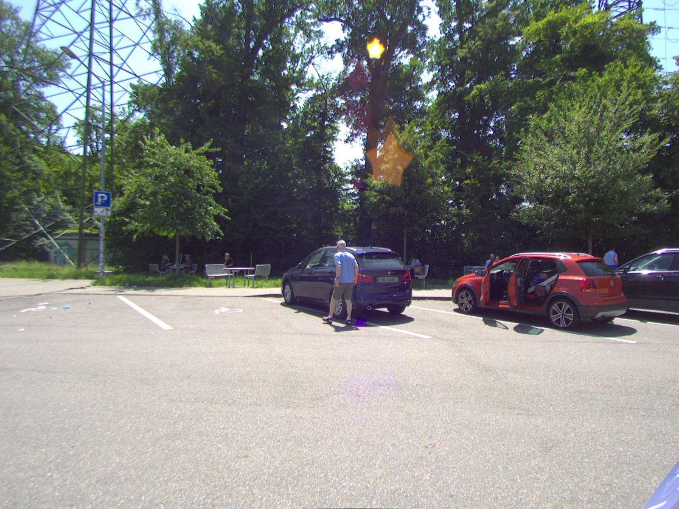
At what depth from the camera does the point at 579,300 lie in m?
7.96

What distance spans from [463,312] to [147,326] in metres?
6.94

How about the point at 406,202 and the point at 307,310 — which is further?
the point at 406,202

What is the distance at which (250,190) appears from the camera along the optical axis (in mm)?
26582

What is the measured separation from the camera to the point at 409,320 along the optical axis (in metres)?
9.06

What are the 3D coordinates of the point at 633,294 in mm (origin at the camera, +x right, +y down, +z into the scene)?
(6789, 875, 9441)

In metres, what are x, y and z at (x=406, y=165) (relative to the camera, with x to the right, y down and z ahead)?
(2.94, -3.75, 18.21)

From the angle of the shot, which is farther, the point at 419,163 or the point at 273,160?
the point at 273,160

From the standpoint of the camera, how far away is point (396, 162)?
18.2 m

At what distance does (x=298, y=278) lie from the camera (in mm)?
10996

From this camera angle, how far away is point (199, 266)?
2911 cm

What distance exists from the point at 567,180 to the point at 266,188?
676 inches

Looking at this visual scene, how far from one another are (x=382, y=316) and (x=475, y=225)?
16.5 m

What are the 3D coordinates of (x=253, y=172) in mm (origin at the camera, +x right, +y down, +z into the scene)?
(-5397, -4963, 26694)

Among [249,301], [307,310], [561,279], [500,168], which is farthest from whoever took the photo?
[500,168]

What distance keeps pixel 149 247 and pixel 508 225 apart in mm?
24009

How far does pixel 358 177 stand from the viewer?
101ft

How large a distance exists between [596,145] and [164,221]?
1947 cm

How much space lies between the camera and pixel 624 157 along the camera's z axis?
16310 millimetres

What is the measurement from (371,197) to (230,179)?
41.6 ft

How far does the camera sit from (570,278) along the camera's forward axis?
8052 mm

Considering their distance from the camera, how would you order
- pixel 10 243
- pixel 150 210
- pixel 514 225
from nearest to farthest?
pixel 150 210 → pixel 514 225 → pixel 10 243
